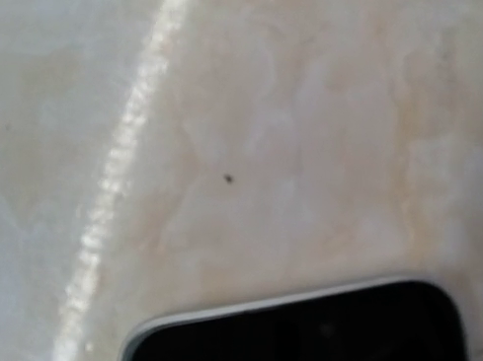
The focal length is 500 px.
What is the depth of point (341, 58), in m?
0.11
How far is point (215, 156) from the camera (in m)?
0.11
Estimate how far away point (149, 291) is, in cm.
10.5
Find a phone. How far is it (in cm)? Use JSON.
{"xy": [375, 347], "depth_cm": 9.9}
